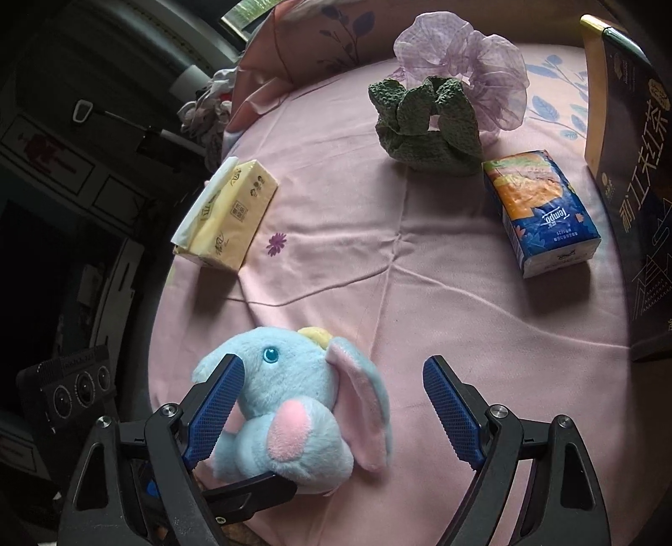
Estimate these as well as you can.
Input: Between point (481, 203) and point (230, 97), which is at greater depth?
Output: Point (230, 97) lies farther out.
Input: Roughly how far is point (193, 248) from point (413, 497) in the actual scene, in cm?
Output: Roughly 27.6 cm.
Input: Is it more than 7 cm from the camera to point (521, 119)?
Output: Yes
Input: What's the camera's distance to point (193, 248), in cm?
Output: About 23.4 cm from the camera.
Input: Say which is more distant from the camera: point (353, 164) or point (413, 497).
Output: The farther one is point (353, 164).
